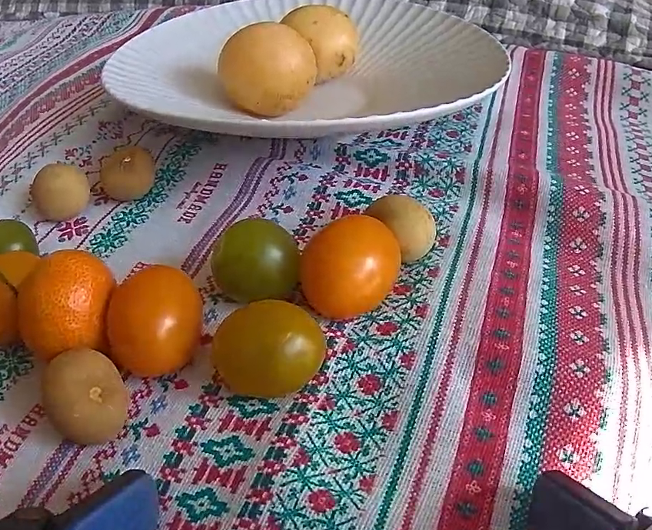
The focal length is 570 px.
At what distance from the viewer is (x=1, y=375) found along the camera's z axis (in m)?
0.177

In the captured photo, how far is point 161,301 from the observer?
0.165 m

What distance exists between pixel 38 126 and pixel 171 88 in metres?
0.087

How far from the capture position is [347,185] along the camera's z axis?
245 mm

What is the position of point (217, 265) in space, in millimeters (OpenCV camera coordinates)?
(-36, 0, 190)

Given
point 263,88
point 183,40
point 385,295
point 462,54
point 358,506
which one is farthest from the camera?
point 183,40

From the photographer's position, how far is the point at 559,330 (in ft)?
0.592

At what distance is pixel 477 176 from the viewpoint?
0.803ft

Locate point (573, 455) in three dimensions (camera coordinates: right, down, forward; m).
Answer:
(0.072, 0.054, 0.149)

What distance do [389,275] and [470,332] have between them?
1.26 inches

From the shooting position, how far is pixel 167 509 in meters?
0.137

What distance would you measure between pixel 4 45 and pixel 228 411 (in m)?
0.493

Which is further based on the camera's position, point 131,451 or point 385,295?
point 385,295

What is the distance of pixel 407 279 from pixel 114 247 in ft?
0.392

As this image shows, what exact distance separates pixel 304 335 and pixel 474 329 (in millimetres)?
57

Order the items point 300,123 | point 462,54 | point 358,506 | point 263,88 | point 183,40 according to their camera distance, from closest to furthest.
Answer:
1. point 358,506
2. point 300,123
3. point 263,88
4. point 462,54
5. point 183,40

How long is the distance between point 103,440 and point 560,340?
0.147m

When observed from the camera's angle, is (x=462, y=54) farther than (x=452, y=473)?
Yes

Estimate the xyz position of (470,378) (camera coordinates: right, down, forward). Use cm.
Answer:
(4.4, 3.4, 16.7)

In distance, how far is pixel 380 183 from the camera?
252 millimetres

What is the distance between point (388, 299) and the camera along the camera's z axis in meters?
0.198

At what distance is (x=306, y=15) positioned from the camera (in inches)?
12.20
